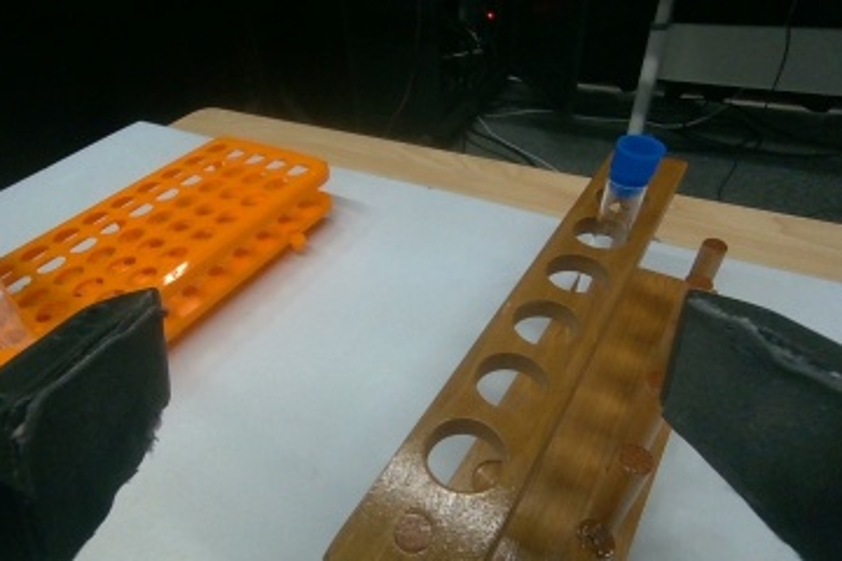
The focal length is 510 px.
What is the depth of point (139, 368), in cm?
7.5
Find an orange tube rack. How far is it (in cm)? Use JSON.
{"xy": [188, 230], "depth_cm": 32.0}
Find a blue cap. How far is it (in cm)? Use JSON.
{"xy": [639, 150], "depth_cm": 18.2}
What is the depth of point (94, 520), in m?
0.07
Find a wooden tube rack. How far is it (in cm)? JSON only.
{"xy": [539, 496], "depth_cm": 20.1}
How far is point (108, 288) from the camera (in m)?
0.29
